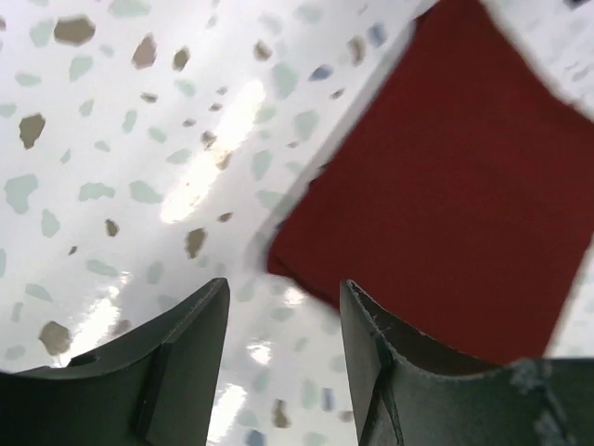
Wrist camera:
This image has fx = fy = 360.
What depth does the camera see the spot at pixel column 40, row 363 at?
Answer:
194mm
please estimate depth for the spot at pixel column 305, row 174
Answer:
244mm
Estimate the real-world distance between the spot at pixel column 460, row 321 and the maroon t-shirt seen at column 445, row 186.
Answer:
101mm
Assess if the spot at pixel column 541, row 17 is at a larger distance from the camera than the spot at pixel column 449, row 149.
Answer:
yes
